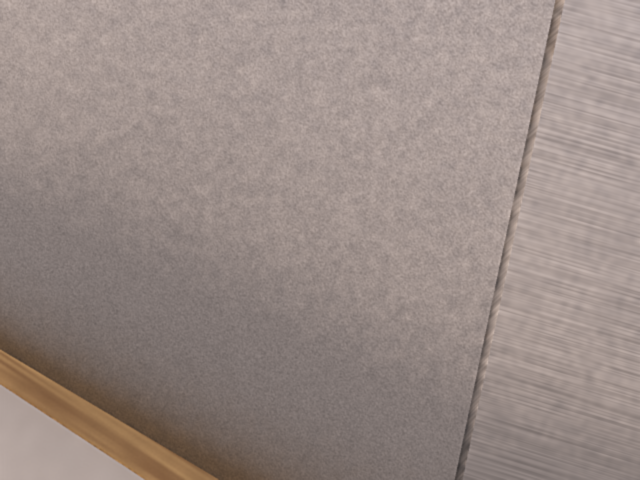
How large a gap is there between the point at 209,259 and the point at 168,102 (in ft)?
0.181

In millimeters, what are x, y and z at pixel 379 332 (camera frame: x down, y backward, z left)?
(28, -666, -18)

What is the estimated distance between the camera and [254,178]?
26.18 inches

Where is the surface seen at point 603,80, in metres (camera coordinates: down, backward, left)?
(-0.041, -0.567, -0.073)

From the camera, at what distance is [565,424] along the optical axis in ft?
2.098

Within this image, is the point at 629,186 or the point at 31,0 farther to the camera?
the point at 31,0

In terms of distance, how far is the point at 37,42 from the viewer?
2.275 feet

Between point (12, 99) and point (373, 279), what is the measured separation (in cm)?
14.2

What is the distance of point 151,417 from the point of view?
0.753m

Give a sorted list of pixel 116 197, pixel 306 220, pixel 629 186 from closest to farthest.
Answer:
pixel 629 186 → pixel 306 220 → pixel 116 197

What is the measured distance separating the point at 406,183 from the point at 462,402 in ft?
0.243

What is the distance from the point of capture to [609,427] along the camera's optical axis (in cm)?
63.5

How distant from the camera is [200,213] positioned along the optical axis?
27.05 inches

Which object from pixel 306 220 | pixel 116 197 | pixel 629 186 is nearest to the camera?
pixel 629 186

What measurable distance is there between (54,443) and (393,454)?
13.1cm

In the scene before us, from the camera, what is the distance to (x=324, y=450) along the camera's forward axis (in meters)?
0.707

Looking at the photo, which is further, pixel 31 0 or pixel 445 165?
pixel 31 0

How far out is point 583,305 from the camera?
612 millimetres

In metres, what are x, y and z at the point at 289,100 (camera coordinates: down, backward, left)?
(-0.041, -0.640, 0.009)

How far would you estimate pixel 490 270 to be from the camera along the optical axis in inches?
24.65

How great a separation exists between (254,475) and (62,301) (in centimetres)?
8.9
